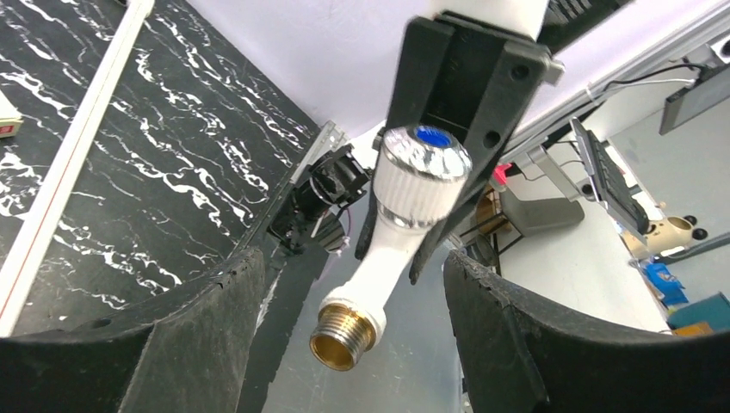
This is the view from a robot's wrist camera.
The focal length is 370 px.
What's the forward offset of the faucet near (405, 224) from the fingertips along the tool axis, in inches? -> 0.6
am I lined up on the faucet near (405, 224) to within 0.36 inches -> No.
